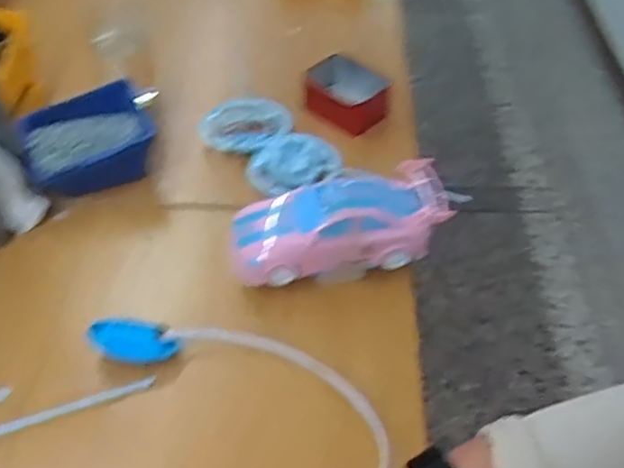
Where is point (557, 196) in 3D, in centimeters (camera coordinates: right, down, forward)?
(61.0, -9.4, 173.2)

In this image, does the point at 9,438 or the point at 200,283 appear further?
the point at 200,283

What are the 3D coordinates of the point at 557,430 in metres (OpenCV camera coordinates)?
(0.123, 0.099, 0.349)

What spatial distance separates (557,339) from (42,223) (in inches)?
45.52

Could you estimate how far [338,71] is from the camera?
868 millimetres

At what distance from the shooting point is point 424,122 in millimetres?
1952

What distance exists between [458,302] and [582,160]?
1.572 ft

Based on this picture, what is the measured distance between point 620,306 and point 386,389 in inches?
43.90

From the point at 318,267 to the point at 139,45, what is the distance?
0.400 meters

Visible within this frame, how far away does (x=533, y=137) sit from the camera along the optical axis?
1.786 meters

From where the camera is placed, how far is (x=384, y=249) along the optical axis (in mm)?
664

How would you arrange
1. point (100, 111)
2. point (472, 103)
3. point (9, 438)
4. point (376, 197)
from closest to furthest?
point (9, 438) → point (376, 197) → point (100, 111) → point (472, 103)

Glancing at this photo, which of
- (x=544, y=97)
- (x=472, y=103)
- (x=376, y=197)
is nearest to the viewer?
(x=376, y=197)

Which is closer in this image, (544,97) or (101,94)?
(101,94)

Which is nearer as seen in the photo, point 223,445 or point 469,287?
point 223,445

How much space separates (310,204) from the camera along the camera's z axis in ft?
2.160

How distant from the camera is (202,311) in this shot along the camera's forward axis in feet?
2.206

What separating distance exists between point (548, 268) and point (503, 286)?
11.8 cm

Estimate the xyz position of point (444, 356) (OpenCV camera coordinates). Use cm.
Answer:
(28.8, 26.7, 151.2)

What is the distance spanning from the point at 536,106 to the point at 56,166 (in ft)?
4.426

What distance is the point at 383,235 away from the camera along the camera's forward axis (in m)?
0.657

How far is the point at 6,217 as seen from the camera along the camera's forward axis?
0.727 m

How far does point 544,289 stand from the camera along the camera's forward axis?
159.5 centimetres
